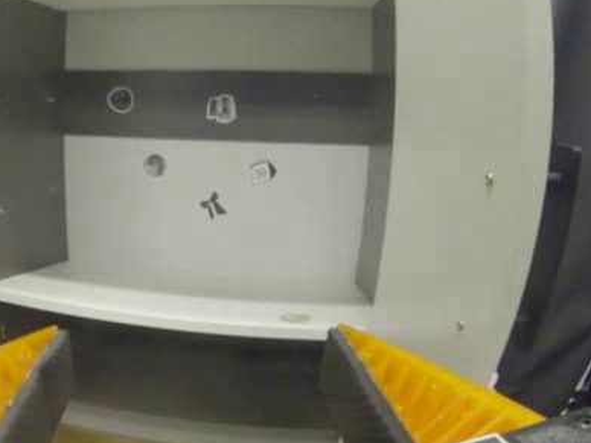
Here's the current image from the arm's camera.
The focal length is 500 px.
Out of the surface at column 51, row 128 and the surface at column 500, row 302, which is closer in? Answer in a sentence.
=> It's the surface at column 500, row 302.
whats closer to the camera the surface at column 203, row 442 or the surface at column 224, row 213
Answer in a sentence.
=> It looks like the surface at column 203, row 442 is nearer.
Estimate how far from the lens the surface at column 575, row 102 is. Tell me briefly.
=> 0.990 metres.
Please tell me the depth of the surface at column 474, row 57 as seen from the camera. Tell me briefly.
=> Depth: 0.275 metres.
